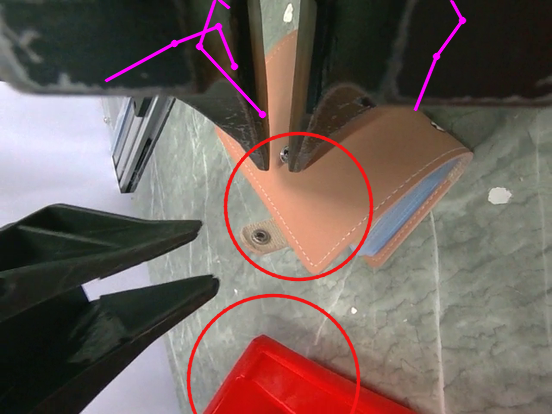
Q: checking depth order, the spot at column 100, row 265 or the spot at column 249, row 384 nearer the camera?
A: the spot at column 100, row 265
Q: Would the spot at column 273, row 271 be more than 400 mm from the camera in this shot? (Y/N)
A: N
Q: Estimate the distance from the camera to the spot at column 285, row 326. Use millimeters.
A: 243 mm
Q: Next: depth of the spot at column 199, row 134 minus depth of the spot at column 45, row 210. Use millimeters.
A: 158 mm
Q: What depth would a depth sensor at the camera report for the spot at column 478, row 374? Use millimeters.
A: 138 mm
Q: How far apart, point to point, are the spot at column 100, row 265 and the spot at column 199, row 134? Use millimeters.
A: 210 mm
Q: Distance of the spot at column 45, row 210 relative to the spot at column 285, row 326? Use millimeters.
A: 167 mm
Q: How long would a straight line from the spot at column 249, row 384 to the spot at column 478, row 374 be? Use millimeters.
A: 124 mm
